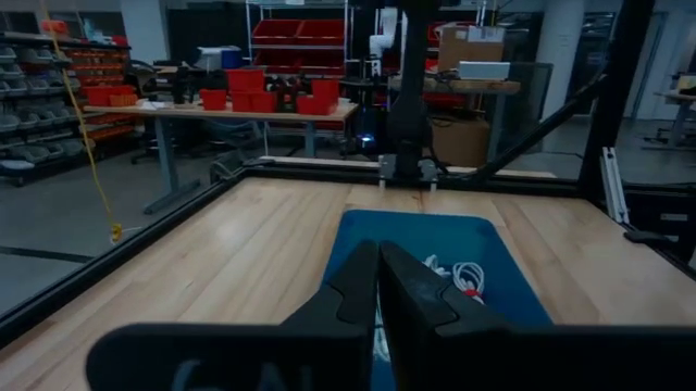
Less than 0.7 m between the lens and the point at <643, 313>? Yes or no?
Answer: Yes
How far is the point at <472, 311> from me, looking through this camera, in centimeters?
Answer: The camera is 6.4 cm from the point at <472, 311>.
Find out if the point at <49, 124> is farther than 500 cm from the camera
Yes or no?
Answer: No
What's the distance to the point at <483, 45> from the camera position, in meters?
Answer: Close to 2.872 m.
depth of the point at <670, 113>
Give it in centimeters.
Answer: Looks like 465.9 cm.
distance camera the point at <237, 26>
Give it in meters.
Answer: The point at <237, 26> sits about 4.609 m away.
